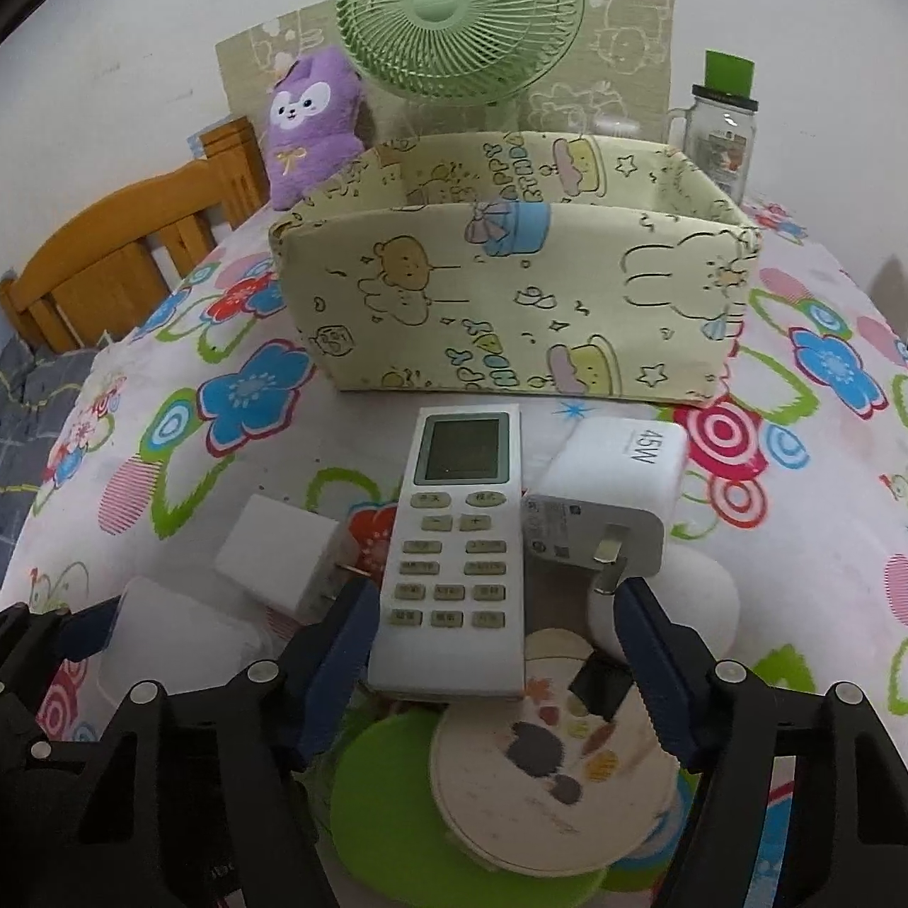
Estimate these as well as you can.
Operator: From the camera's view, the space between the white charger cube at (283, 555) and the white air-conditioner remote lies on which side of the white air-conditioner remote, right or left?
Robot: Left.
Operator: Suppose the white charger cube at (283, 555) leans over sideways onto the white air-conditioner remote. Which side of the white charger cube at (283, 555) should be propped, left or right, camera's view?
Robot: Right.
